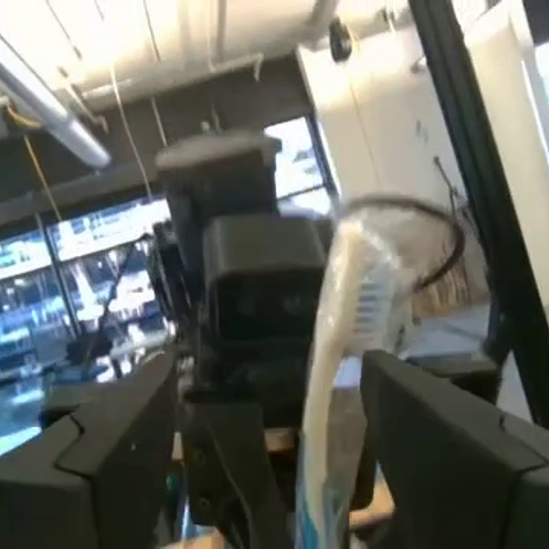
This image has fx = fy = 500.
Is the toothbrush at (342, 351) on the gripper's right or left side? right
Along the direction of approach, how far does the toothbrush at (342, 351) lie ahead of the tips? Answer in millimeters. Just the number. 16
